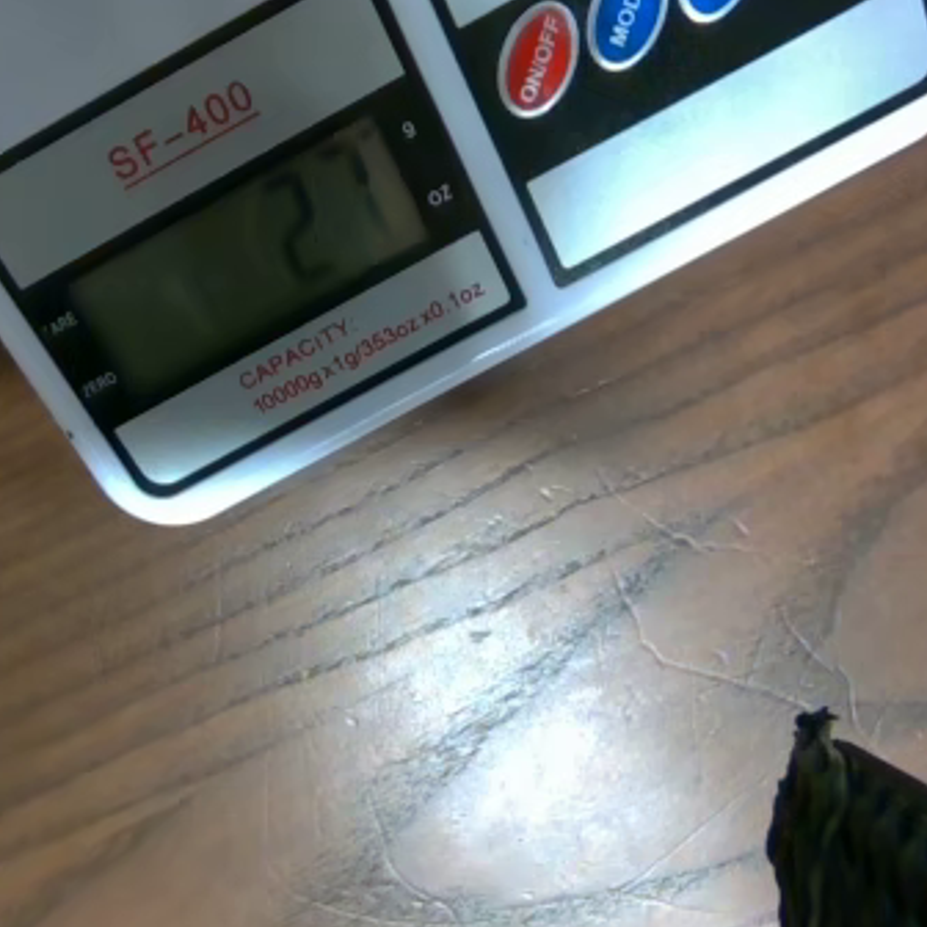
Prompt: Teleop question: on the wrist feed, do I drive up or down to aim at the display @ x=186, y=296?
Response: Up

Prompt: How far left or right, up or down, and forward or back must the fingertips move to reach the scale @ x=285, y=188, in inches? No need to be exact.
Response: Left: 0in / up: 2in / forward: 3in

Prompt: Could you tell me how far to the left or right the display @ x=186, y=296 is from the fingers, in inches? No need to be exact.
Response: Left: 1in

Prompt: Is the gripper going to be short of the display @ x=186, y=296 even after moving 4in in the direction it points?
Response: No

